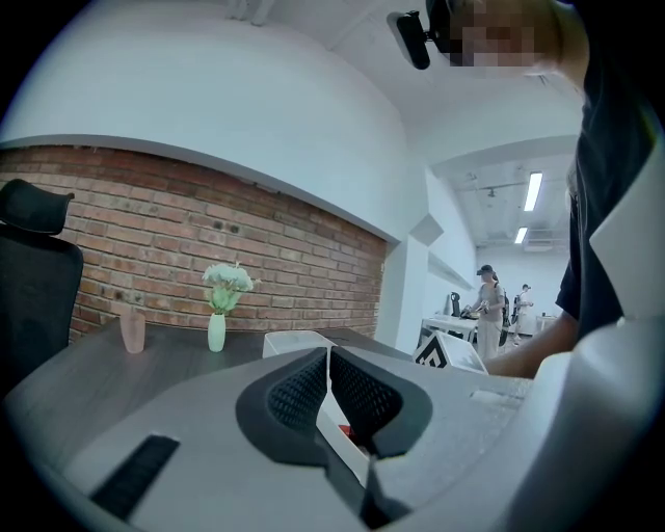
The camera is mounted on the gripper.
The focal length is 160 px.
How far away from the viewer does the point at (277, 185) sit?
1) 317 mm 2) 2719 mm 3) 1328 mm 4) 649 mm
-> 4
Range to the point at (295, 297)?
1) 802 mm 2) 547 mm
-> 1
Give the 3D distance separating the point at (441, 271) and the point at (466, 208).
1) 3835 mm 2) 1979 mm 3) 7433 mm
-> 2
Of the point at (441, 271) and the point at (221, 215), which is a longer way from the camera?
1) the point at (221, 215) 2) the point at (441, 271)
-> 2
